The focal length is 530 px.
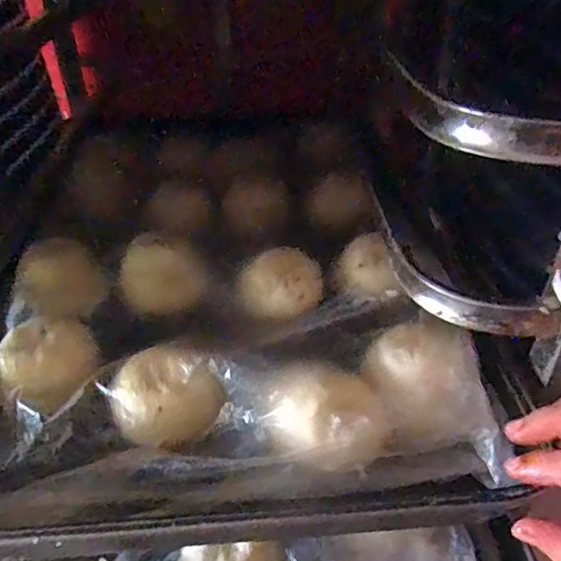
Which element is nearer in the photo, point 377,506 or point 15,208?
point 377,506

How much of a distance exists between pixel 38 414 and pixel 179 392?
0.272 feet

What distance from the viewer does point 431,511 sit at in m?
0.302

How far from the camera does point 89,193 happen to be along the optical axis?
60.9cm

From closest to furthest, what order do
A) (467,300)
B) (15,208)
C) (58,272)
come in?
1. (467,300)
2. (58,272)
3. (15,208)

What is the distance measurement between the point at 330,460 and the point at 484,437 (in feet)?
0.287

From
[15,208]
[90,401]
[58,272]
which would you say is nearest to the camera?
[90,401]

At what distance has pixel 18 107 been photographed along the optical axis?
541mm

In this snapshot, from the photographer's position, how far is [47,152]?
1.868 ft

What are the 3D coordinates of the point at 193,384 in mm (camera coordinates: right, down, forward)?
(-53, 64, 325)

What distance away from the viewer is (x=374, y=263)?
0.421 metres

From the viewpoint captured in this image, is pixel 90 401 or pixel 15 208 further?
pixel 15 208

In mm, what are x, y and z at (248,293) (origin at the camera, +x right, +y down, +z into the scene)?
(-25, 10, 422)

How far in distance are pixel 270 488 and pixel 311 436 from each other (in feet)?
0.120

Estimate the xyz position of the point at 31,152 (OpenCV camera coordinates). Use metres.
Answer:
(-0.259, -0.133, 0.557)

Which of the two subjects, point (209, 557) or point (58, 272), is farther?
point (58, 272)

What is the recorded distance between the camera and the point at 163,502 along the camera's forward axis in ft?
0.994

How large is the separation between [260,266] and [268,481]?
17.5 centimetres

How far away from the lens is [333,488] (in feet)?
0.973

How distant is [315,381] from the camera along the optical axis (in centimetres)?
31.3

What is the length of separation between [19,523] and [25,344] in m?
0.113

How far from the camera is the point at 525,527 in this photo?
26.0 cm

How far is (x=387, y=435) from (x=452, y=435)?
3.7cm
